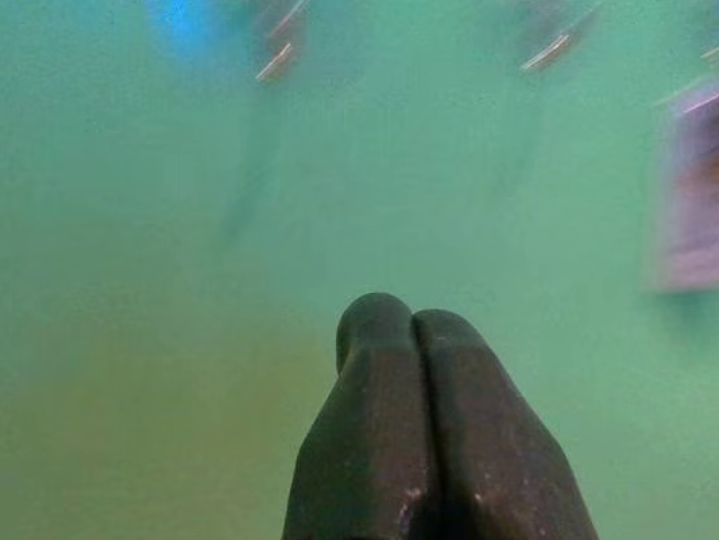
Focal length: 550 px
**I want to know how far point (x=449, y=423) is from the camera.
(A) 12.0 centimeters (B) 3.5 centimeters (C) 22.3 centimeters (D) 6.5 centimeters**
D

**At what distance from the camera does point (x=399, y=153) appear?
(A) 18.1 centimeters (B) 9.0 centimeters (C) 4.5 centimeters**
A

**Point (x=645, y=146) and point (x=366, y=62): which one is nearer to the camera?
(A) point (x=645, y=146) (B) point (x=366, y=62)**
B

